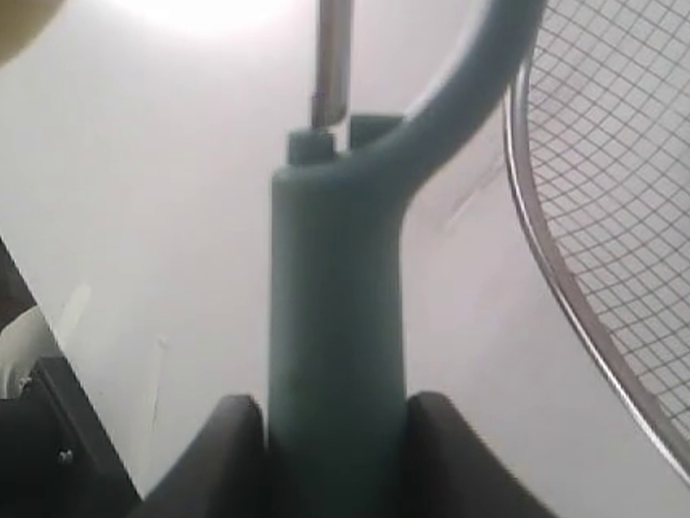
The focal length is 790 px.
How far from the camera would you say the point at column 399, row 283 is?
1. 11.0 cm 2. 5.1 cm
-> 1
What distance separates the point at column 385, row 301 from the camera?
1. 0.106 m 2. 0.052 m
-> 1
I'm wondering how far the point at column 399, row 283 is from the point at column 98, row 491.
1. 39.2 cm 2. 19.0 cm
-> 1
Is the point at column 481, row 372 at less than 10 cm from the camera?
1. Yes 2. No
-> 2
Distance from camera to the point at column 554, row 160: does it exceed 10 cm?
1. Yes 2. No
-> 1
